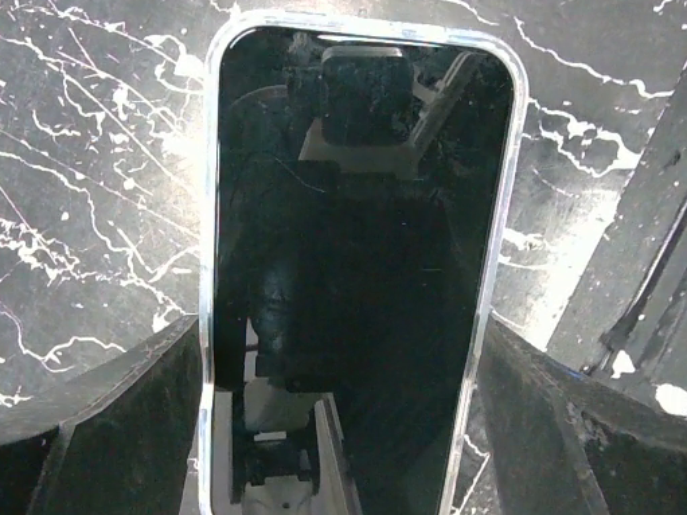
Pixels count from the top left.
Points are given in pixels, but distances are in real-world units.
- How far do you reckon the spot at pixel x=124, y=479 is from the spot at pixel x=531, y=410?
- ~0.075m
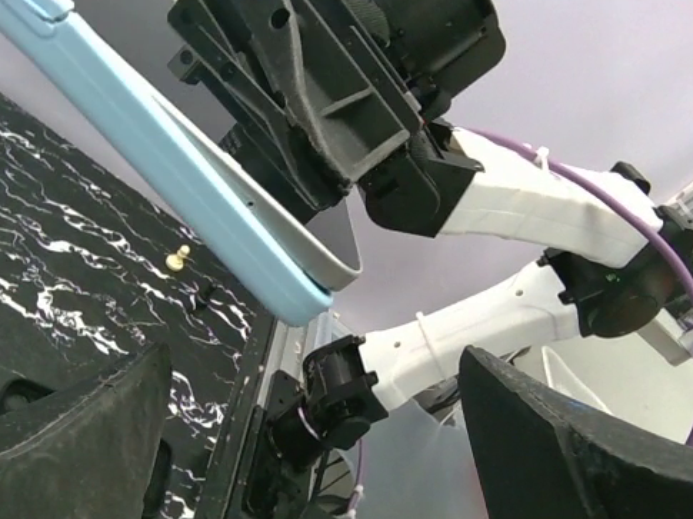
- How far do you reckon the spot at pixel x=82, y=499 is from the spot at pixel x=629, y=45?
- ~0.720m
